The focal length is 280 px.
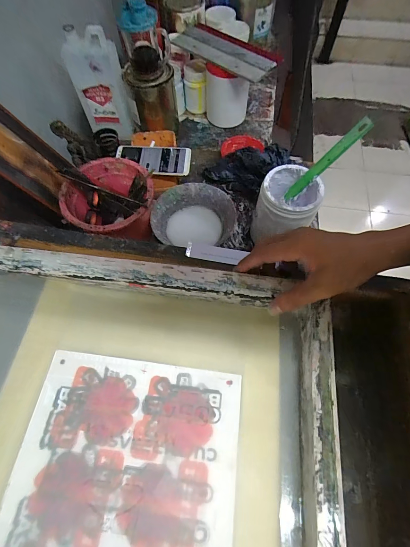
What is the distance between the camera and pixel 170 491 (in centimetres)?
26.6

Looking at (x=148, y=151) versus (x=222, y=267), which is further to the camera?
(x=148, y=151)

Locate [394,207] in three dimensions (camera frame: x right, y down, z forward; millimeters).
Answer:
(1126, -392, 1664)

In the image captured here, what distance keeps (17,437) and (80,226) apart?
0.28 meters

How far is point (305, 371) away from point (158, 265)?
20.2 centimetres

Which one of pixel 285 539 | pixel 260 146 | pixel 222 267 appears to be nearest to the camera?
pixel 285 539

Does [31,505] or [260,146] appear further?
[260,146]

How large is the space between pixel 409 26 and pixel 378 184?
1.27 meters

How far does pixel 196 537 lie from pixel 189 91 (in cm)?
82.2

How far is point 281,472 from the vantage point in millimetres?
273

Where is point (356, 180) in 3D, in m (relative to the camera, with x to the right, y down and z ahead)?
(0.896, -0.547, 1.649)

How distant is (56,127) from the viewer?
46.7 centimetres

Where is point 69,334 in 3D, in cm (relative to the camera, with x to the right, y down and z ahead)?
(-15.8, 7.1, 32.5)

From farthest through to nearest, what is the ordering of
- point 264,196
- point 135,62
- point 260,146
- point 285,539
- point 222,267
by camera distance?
1. point 260,146
2. point 135,62
3. point 264,196
4. point 222,267
5. point 285,539

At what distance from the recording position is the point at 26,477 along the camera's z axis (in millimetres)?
268

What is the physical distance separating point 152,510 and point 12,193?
48.6 cm

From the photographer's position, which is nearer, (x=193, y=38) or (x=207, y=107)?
(x=193, y=38)

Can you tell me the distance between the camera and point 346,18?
1854 millimetres

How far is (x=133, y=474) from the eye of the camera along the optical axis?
272 mm

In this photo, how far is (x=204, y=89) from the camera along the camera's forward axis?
680 mm

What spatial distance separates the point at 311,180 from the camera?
45.4 cm

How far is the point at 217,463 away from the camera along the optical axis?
27.7 centimetres

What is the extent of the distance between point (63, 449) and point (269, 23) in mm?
1070
